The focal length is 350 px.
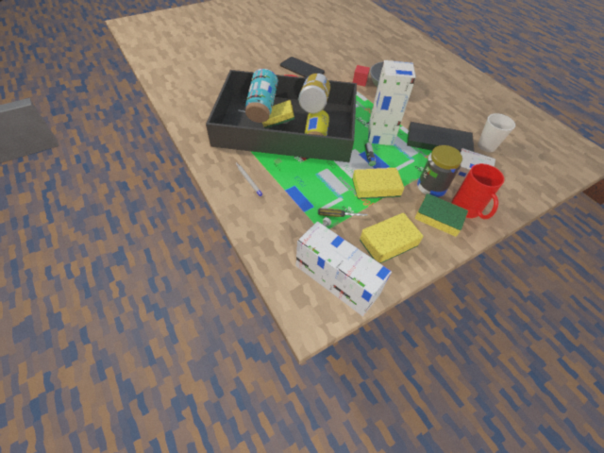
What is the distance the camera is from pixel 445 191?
33.85 inches

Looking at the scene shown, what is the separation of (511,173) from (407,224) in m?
0.40

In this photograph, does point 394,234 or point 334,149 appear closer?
point 394,234

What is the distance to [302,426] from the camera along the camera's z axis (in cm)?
114.3

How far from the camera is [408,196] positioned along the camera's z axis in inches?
34.35

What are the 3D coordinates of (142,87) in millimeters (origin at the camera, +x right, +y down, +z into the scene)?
(-502, -440, 1101)

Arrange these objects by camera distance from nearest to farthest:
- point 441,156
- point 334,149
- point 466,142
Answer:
point 441,156 < point 334,149 < point 466,142

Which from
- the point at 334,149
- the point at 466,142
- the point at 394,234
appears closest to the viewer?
the point at 394,234

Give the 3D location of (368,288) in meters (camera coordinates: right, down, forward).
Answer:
(0.117, 0.108, 0.611)

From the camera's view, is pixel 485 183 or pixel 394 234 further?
pixel 485 183

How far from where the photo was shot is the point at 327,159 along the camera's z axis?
93.6cm

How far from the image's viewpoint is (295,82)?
1.04 metres

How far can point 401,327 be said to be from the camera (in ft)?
4.44

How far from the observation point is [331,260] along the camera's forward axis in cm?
64.2

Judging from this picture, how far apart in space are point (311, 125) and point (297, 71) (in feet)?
1.17

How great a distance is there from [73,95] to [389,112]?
2.10 m

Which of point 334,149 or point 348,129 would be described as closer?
point 334,149

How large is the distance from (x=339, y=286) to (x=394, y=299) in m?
0.13

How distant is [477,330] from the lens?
1360 millimetres

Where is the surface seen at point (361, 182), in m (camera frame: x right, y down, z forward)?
(0.146, -0.107, 0.848)

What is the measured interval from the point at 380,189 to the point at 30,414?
4.294ft

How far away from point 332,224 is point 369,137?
316 mm

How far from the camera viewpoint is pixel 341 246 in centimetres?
66.0
